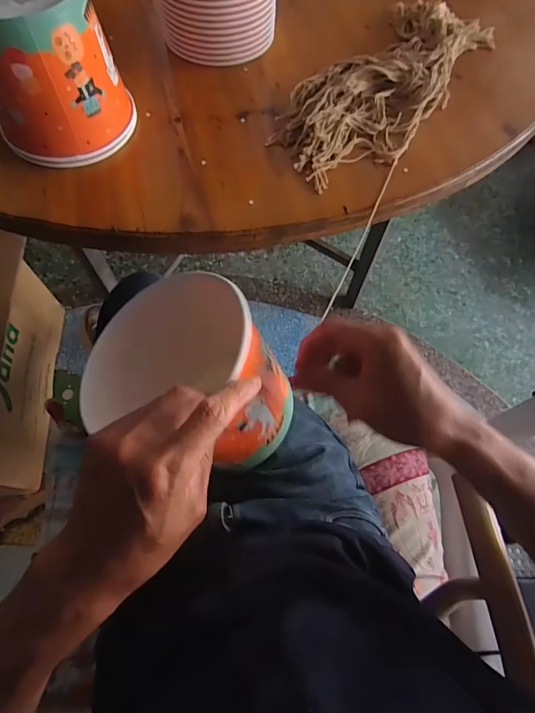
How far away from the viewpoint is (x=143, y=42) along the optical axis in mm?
583

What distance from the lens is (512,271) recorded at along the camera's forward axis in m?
1.354

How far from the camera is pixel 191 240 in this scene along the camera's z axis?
1.462 ft

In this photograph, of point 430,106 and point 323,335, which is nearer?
point 323,335

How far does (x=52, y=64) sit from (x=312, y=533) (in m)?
0.532

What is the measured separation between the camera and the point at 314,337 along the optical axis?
304mm

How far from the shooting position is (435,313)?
51.37 inches

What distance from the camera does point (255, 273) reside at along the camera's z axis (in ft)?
4.383

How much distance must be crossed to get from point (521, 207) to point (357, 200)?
54.09 inches

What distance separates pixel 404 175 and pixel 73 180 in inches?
15.78

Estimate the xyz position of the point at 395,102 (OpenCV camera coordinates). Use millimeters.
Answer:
(171, -339, 528)

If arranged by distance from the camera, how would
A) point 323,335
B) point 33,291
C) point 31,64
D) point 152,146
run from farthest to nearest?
1. point 33,291
2. point 152,146
3. point 31,64
4. point 323,335

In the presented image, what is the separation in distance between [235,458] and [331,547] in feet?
0.469

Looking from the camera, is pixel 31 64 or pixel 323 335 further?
pixel 31 64

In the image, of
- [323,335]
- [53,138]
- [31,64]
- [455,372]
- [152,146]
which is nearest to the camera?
[323,335]

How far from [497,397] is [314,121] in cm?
103.4

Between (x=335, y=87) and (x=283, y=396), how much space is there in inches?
16.01

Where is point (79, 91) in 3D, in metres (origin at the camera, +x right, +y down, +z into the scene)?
(-0.199, -0.281, 0.414)

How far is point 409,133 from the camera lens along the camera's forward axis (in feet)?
1.668

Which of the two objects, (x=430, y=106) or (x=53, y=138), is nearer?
(x=53, y=138)

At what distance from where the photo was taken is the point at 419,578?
540 millimetres

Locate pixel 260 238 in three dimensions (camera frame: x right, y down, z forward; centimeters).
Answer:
(-0.8, -13.7, 45.6)

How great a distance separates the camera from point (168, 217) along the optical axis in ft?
1.465
